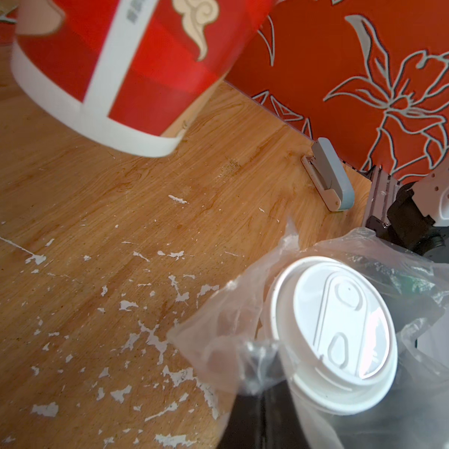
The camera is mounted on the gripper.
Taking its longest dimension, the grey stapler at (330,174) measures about 150 millimeters.
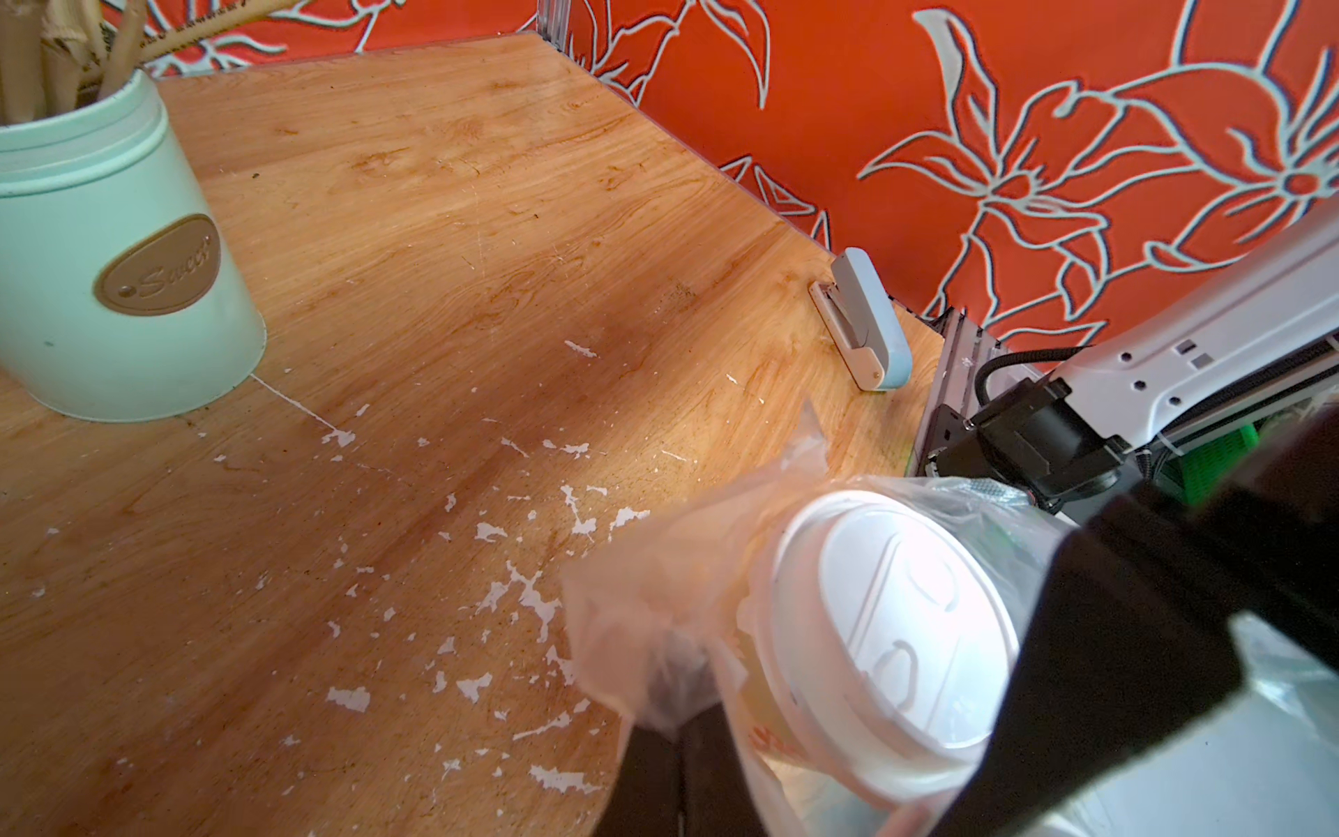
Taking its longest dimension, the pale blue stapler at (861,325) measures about 151 millimeters.
